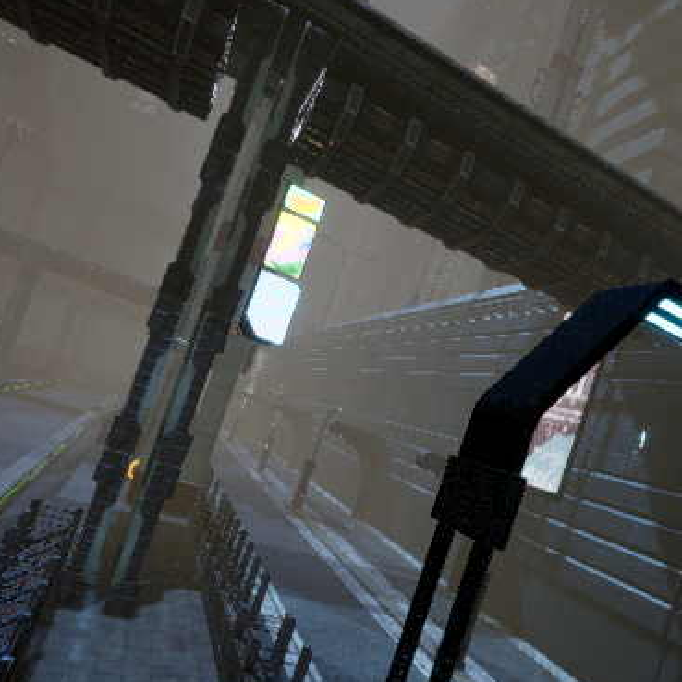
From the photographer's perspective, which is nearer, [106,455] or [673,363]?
[106,455]

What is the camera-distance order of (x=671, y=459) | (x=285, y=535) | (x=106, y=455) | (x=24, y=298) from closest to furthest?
(x=106, y=455) → (x=671, y=459) → (x=285, y=535) → (x=24, y=298)

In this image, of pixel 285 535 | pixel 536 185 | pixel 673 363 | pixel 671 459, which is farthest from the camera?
pixel 285 535

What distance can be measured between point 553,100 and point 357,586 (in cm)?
3295

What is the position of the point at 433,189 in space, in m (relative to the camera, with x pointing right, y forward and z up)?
(2.12, 13.47, 3.24)

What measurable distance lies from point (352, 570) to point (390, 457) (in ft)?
42.0

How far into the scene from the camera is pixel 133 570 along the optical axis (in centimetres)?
1122

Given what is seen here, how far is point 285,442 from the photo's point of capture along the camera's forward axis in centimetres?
5763

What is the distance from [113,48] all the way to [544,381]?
12775 mm

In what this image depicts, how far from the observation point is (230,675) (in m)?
9.29

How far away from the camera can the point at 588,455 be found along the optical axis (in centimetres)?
1849

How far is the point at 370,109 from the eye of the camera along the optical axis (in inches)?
495

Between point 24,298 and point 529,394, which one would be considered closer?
point 529,394

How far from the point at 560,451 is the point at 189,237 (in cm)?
1446

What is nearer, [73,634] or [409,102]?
[73,634]

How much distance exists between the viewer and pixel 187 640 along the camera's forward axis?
35.9 ft

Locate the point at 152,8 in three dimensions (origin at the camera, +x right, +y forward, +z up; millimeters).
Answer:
(-3267, 11990, 5829)

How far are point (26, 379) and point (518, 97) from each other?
59.6 metres

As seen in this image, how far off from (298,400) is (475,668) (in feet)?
147

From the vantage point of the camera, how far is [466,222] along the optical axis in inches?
549

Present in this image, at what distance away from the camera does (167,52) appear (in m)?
12.1

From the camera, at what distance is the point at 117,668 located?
9.23m

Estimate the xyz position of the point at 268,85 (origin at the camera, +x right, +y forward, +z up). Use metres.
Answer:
(-1.62, 15.67, 6.05)
